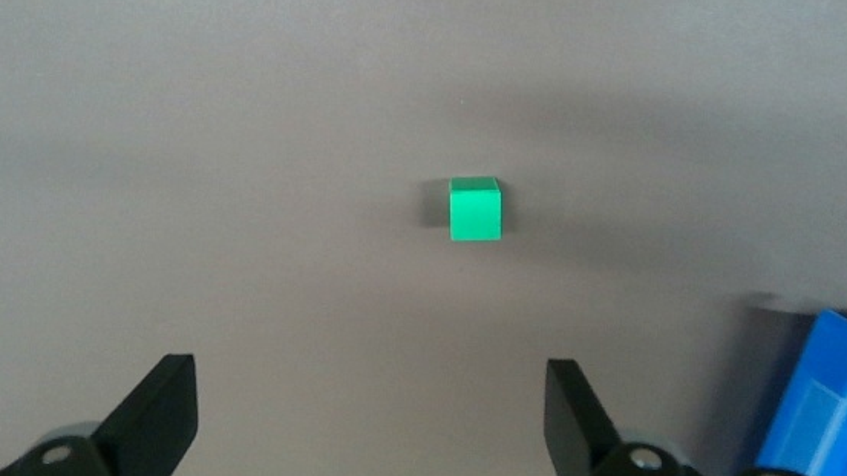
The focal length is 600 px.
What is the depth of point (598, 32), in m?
0.399
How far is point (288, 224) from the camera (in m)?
0.440
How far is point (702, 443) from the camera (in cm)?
47.2
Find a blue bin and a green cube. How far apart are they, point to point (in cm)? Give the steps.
Blue bin: at (833, 412), depth: about 39.7 cm
Green cube: at (477, 208), depth: about 39.6 cm
Offset in the image plane: about 27.8 cm
Depth offset = 39.7 - 39.6 = 0.1 cm
Straight-line distance = sqrt(offset in the image plane^2 + depth offset^2) = sqrt(27.8^2 + 0.1^2) = 27.8 cm
